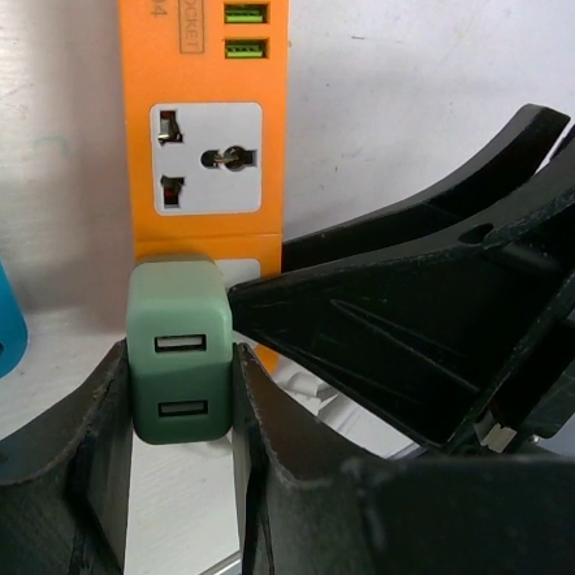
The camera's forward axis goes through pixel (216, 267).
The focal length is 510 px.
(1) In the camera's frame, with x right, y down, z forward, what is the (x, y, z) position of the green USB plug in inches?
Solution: -0.4, 0.8, 4.9
